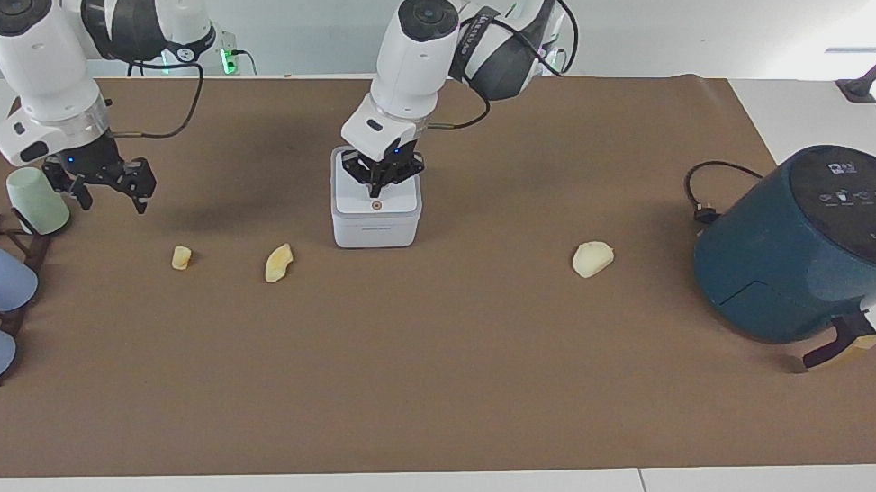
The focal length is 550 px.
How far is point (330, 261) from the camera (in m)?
0.975
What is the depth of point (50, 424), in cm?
81.1
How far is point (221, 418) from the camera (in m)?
0.821
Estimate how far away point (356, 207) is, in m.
0.900
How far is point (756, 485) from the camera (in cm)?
78.5
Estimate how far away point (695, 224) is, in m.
1.031
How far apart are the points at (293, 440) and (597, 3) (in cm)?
169.2
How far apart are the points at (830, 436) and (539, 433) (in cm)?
43.9
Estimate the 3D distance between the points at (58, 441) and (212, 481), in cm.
23.6
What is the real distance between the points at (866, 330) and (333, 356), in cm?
77.6
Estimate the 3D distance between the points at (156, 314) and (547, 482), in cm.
65.0
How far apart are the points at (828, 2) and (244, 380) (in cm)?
227.3
